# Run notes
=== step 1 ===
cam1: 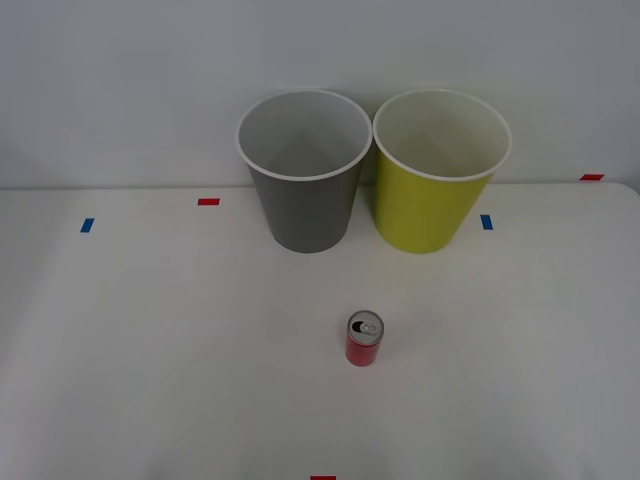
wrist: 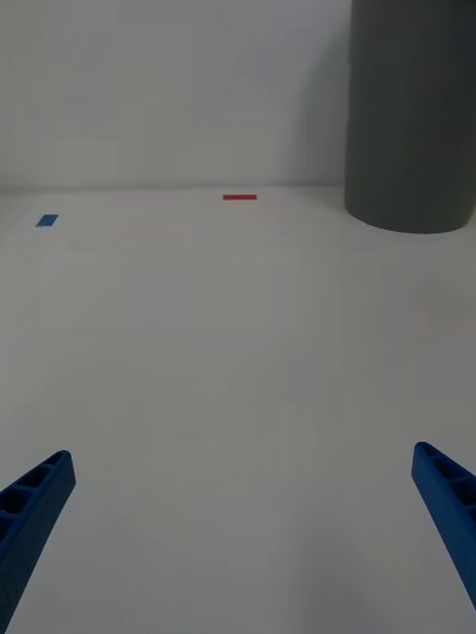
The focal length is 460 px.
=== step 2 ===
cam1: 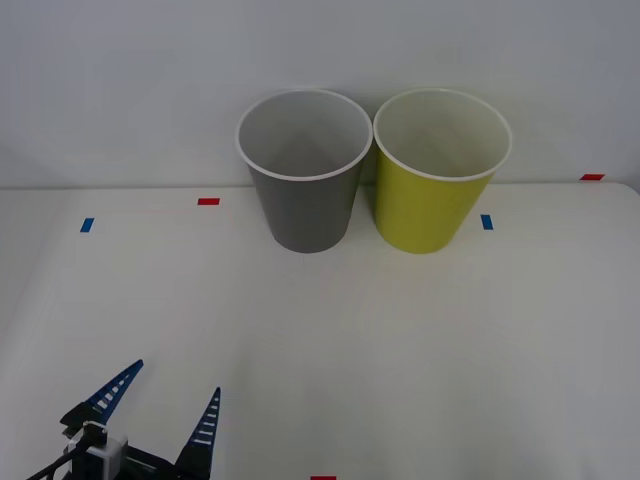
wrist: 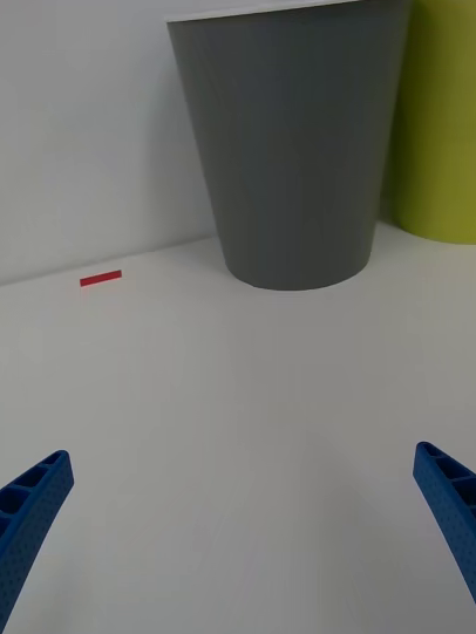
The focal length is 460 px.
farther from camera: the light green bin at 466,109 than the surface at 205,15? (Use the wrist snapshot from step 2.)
Yes
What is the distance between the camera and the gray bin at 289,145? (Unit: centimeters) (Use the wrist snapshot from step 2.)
35.9
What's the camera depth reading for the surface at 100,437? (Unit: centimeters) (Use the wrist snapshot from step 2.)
31.0
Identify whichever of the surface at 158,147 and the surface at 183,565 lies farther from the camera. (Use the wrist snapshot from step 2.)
surface at 158,147
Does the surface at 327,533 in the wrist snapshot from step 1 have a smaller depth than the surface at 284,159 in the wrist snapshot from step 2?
Yes
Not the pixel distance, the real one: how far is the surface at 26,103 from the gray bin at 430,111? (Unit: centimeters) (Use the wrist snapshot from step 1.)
47.5
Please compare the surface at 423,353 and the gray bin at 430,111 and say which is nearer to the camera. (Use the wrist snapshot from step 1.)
surface at 423,353
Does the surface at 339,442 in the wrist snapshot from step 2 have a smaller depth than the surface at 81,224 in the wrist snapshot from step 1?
Yes
